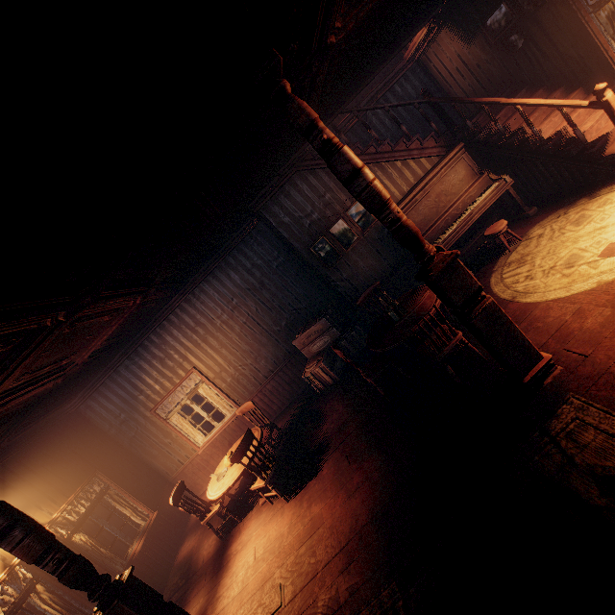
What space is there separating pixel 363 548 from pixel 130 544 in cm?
534

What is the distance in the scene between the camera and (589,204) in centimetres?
467

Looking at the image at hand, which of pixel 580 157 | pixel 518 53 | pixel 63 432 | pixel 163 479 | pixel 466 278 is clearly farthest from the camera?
pixel 163 479

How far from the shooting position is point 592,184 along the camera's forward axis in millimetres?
5016

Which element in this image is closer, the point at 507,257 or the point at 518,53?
the point at 507,257

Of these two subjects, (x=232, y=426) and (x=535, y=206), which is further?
(x=232, y=426)

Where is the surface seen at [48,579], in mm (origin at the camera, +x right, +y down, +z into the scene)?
(-3915, 4118, 4648)

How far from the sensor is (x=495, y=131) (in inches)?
237

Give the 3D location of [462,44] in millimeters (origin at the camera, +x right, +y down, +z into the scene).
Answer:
(3192, -5405, 6324)

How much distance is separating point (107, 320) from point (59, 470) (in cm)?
389

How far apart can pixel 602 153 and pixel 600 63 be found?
1611mm

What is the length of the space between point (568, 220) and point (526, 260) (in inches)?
34.4

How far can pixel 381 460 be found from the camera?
402 cm

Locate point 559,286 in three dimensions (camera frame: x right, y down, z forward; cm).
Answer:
(319, -26, 388)

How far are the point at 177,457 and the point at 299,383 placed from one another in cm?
367

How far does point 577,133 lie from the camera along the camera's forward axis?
185 inches

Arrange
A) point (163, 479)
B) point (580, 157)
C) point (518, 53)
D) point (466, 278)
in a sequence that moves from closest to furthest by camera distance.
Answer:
point (466, 278) → point (580, 157) → point (518, 53) → point (163, 479)

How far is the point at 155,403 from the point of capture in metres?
7.71

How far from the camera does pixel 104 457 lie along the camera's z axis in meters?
7.07

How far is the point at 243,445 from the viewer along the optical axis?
4812 mm

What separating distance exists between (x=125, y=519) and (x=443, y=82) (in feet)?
39.5

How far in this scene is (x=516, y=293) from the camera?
4418mm

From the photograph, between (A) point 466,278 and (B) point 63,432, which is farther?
(B) point 63,432
